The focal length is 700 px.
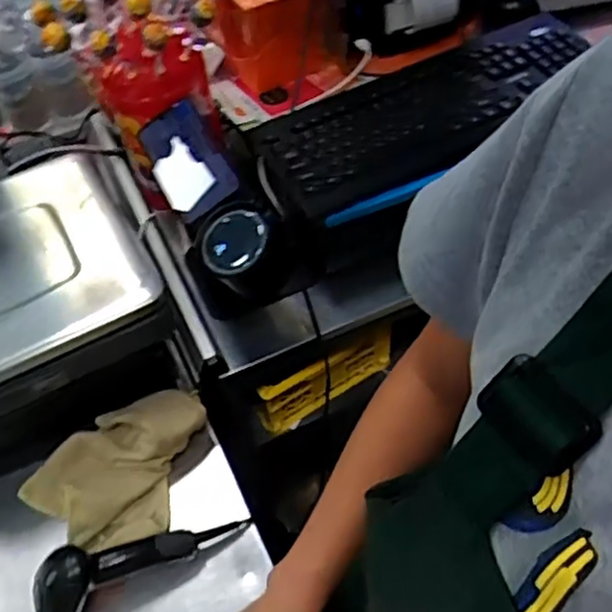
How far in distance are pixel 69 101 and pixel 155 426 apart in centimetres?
64.5

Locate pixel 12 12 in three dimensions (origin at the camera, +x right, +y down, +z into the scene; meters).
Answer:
(-0.466, -0.466, 1.108)

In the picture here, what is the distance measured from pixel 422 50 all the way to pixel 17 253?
1.930 feet

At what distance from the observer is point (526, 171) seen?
28.8cm

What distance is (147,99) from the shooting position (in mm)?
837

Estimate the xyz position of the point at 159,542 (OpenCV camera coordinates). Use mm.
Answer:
(-144, 231, 681)

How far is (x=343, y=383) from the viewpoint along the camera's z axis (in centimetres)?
100.9

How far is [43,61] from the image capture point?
3.515ft

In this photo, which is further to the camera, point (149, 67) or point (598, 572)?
point (149, 67)

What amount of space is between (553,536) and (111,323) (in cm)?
50.8

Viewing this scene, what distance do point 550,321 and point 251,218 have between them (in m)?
0.509

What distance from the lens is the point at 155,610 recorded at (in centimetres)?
67.0

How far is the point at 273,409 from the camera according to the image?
0.957 meters

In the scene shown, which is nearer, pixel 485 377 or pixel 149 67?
pixel 485 377

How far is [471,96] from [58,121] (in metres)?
0.678

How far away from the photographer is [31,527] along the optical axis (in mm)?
743

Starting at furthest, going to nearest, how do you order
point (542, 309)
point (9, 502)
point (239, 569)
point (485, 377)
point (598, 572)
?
point (9, 502) → point (239, 569) → point (485, 377) → point (542, 309) → point (598, 572)

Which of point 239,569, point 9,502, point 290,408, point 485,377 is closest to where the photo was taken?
point 485,377

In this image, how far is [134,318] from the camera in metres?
0.689

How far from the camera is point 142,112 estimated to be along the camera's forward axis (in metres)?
0.850

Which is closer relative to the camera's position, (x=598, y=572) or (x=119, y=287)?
(x=598, y=572)

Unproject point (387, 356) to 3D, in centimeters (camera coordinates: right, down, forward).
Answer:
(12.1, 7.6, 104.3)

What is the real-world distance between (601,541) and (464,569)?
0.231ft
